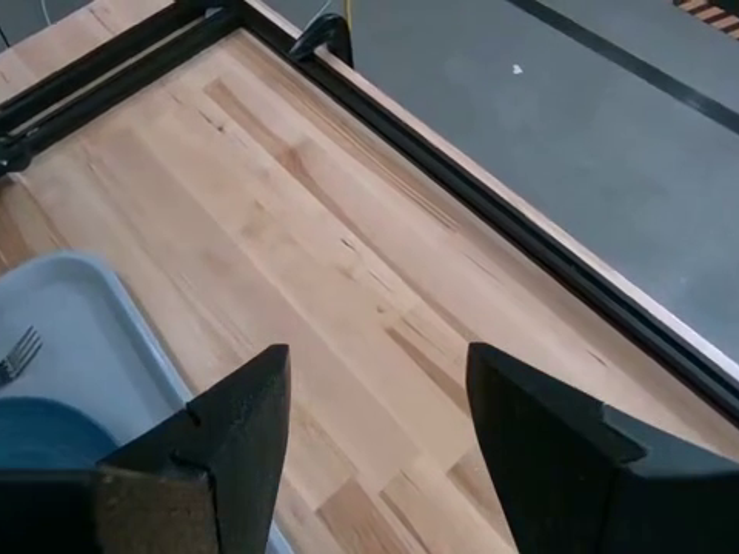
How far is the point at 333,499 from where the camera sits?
0.370 meters

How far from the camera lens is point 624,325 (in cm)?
42.2

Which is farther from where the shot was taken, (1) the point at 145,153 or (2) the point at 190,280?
(1) the point at 145,153

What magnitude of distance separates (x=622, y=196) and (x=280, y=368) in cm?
162.9

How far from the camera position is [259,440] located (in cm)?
7.6

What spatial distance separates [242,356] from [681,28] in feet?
6.794

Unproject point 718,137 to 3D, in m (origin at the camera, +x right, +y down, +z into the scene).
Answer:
(1.066, -0.427, 1.602)

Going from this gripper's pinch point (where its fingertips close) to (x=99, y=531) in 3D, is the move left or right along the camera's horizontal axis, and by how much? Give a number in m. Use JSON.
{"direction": "left", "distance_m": 0.023}

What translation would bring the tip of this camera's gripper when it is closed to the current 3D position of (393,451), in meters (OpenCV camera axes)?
(0.014, 0.115, 0.275)

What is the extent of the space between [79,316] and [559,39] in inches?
74.49

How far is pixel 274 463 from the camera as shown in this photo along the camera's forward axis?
0.087 meters

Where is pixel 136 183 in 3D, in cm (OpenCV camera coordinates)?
(-24.2, -9.6, 50.2)

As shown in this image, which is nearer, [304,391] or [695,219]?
[304,391]

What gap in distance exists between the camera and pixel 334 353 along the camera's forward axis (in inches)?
16.52

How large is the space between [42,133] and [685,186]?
5.346 feet

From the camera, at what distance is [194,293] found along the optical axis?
0.446 m

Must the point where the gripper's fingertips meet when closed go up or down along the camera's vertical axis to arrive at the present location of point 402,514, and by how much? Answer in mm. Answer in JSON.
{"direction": "down", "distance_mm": 154}

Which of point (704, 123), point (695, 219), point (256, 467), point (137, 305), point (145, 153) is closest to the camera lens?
point (256, 467)

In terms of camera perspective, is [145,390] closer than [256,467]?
No

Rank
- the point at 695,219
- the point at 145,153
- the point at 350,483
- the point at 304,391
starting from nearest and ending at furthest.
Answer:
the point at 350,483
the point at 304,391
the point at 145,153
the point at 695,219

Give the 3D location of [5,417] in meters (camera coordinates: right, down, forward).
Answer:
(-0.284, 0.110, 0.368)

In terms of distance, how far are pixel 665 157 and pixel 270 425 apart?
1.787 m

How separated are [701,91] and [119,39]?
1.791m

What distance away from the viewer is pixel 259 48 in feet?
1.924

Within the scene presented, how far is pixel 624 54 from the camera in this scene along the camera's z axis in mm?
1777

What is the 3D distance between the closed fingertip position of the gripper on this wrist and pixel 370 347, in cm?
31.5

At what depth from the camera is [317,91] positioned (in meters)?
0.552
